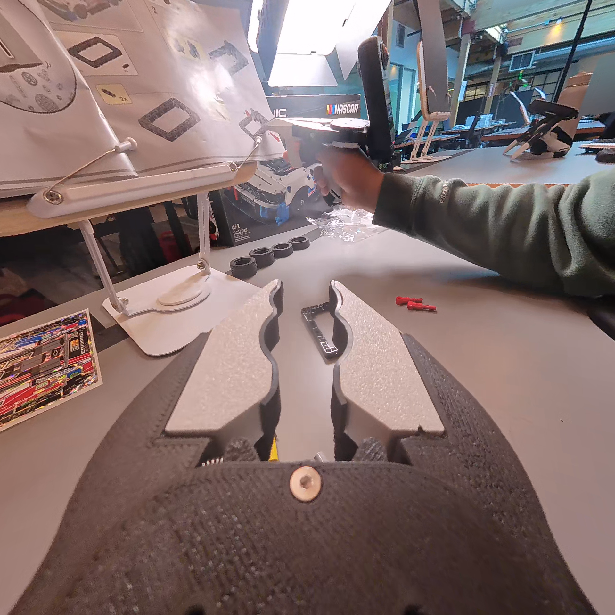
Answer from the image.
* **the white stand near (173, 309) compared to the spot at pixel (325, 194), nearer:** The white stand near (173, 309)
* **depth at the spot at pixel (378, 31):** 143.0 in
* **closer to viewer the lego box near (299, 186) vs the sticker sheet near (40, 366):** The sticker sheet
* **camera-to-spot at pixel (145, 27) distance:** 10.8 in
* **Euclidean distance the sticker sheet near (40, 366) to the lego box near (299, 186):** 21.5 in
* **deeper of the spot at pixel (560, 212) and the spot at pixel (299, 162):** The spot at pixel (299, 162)
